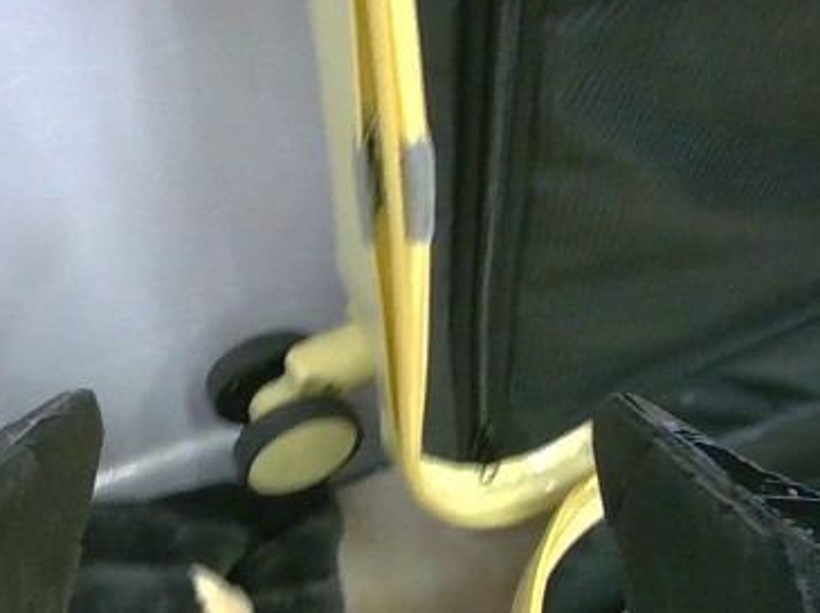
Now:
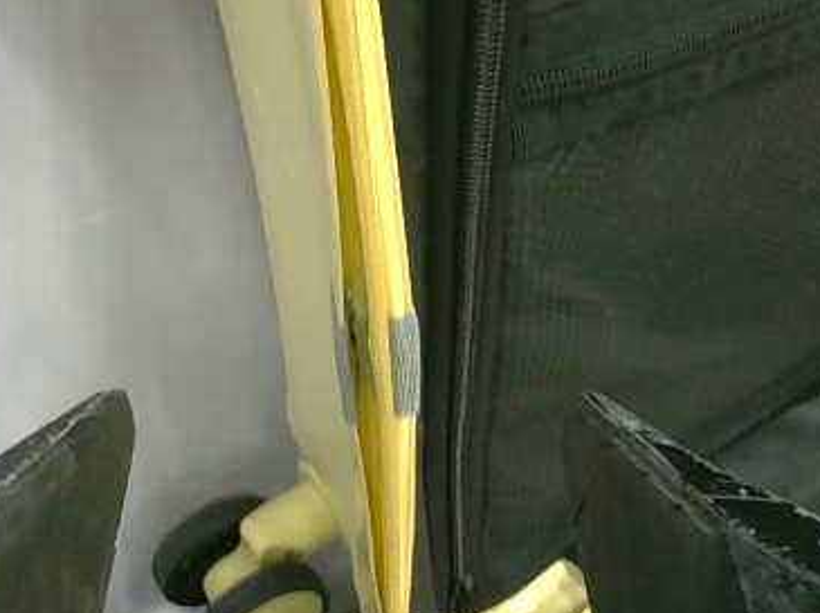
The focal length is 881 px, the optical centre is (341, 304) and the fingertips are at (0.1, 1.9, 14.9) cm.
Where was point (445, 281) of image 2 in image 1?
[474, 122]
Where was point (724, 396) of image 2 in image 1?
[772, 282]
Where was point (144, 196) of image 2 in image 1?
[213, 32]
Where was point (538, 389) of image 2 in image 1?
[567, 246]
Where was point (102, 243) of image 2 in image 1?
[172, 73]
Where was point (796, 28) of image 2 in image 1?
out of view
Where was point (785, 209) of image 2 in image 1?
out of view
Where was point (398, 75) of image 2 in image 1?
out of view
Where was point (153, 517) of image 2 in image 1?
[211, 341]
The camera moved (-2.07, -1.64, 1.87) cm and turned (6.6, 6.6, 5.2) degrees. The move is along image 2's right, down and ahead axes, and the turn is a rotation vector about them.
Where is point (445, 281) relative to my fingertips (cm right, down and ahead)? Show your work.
Match in image 1: (474, 122)
Lens distortion: small
Without the rotation = (474, 122) rotated by (-6.6, -6.6, -5.2) degrees = (358, 221)
Parallax in x = 358 − 445 = -87 px
Pixels from centre = 358 − 341 = 17 px
Depth = (focal length × move right − pixels from centre × move ahead) / parallax = (881 × (-2.07) − 17 × 1.87) / (-87) = (-1823.67 − 31.79) / (-87) = -1855.46 / (-87) = 21.3 cm
Right of the camera = (x − centre x) × depth / focal length = (445 − 341) × 21.3 / 881 = 2.5 cm
Down from the camera = (y − centre y) × depth / focal length = (281 − 304) × 21.3 / 881 = -0.6 cm
From the fingertips = (right, down, depth) − fingertips = (2.5, -0.6, 21.3) − (0.1, 1.9, 14.9) = (2.4, -2.5, 6.4) cm
Between the fingers? no
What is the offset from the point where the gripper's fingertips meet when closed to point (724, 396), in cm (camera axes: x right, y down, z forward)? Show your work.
Match in image 1: (772, 282)
Lens distortion: small
Without the rotation = (772, 282) rotated by (-6.6, -6.6, -5.2) degrees = (654, 349)
Parallax in x = 654 − 724 = -70 px
Pixels from centre = 654 − 341 = 313 px
Depth = (focal length × move right − pixels from centre × move ahead) / parallax = (881 × (-2.07) − 313 × 1.87) / (-70) = (-1823.67 − 585.31) / (-70) = -2408.98 / (-70) = 34.4 cm
Right of the camera = (x − centre x) × depth / focal length = (724 − 341) × 34.4 / 881 = 15.0 cm
Down from the camera = (y − centre y) × depth / focal length = (396 − 304) × 34.4 / 881 = 3.6 cm
From the fingertips = (right, down, depth) − fingertips = (15.0, 3.6, 34.4) − (0.1, 1.9, 14.9) = (14.9, 1.7, 19.5) cm
Between the fingers? no
